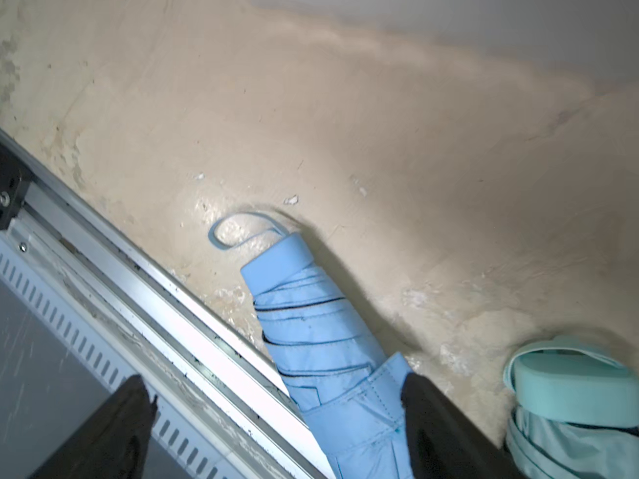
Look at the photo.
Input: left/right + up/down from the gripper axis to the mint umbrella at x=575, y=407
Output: right by 6.1 in; down by 3.0 in
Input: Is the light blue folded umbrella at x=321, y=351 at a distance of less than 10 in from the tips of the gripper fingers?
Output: yep
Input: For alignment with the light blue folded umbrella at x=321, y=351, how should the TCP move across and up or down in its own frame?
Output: right by 1.1 in; down by 3.1 in
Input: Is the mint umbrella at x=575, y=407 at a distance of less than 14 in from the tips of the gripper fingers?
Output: yep
